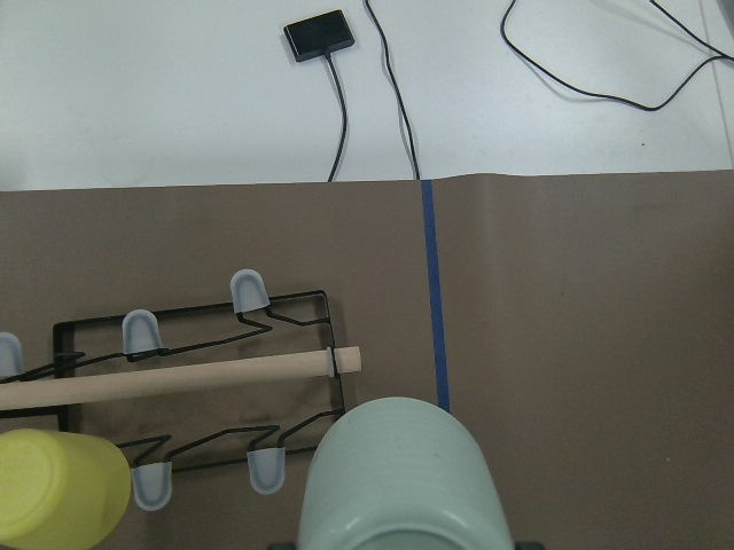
| which farther the point at column 590, row 138 or the point at column 650, row 228 | the point at column 590, row 138 |
| closest between the point at column 326, row 21 and the point at column 516, row 441 | the point at column 516, row 441 |
| pixel of the wooden bar | column 172, row 378 |
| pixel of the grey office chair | not in view |
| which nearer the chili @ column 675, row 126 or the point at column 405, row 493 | not found |
